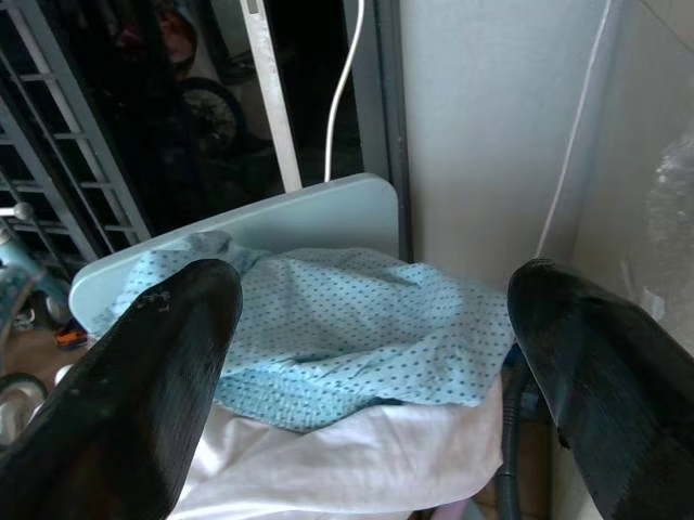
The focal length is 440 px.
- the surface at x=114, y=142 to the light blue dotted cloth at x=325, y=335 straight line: 38.8in
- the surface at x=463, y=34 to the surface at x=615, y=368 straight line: 28.3in
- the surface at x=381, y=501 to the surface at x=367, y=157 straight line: 26.7in
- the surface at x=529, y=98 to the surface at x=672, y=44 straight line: 11.8in
